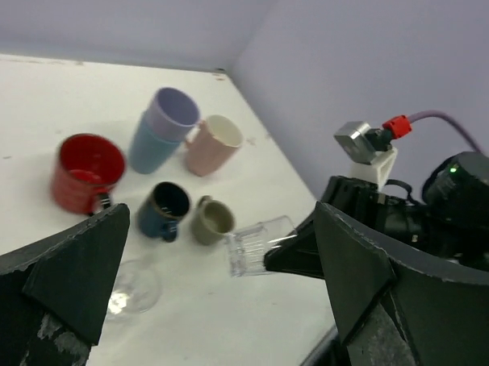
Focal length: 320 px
Given the dark blue cup at (163,198) and the beige mug at (220,216), the closer one to the gripper is the dark blue cup.
In the pointing direction, the distance still to close between the jaws and the red mug at (89,166) is 0.244 m.
To line the gripper up with the red mug at (89,166), it needs to move 0.209 m left.
